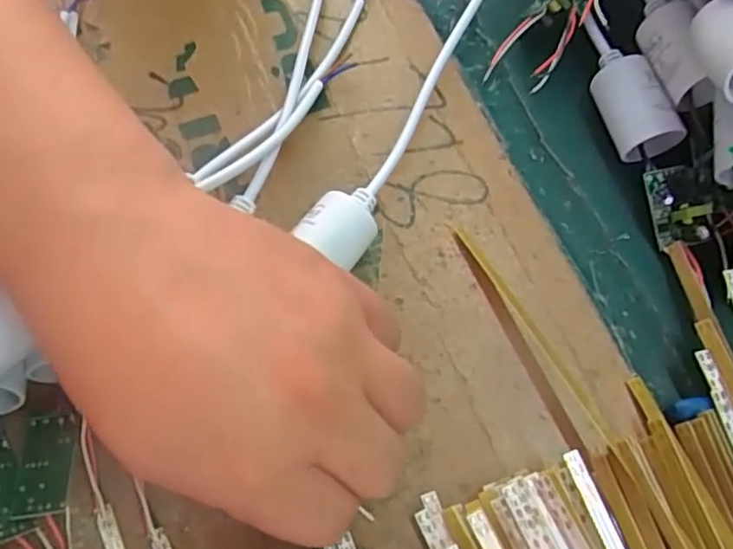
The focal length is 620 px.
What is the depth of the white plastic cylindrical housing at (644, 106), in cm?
29.4
